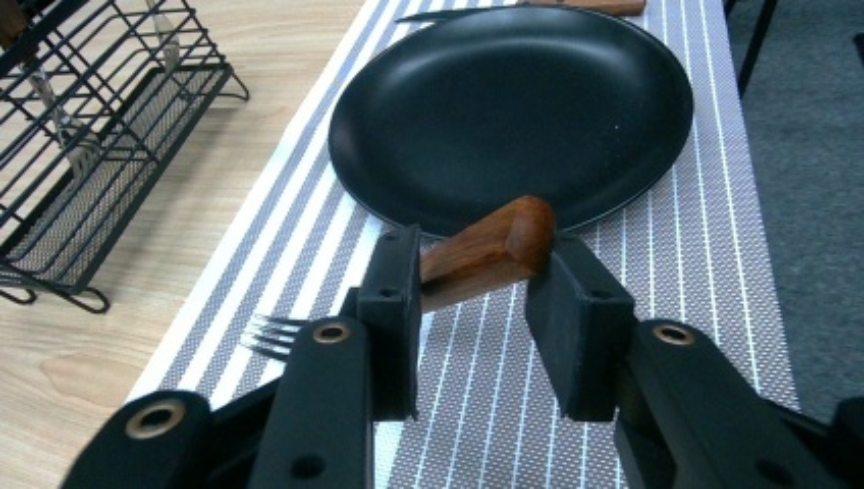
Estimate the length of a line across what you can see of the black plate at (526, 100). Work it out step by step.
Physical span ~ 20.9 cm
Edge pixels: (330, 129), (692, 110)
Span in pixels = sqrt((692 - 330)**2 + (129 - 110)**2) = 362 px
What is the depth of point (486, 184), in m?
0.26
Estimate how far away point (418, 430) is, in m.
0.19
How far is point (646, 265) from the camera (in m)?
0.21
